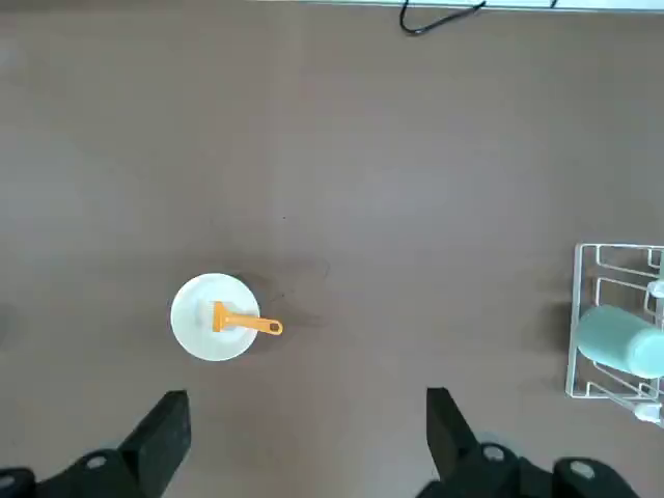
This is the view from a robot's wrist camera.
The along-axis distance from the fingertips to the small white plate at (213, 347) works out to 39.1 centimeters.
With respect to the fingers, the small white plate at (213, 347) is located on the left.
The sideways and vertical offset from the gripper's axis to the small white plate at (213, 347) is 16.0 centimeters to the left and 12.6 centimeters down.
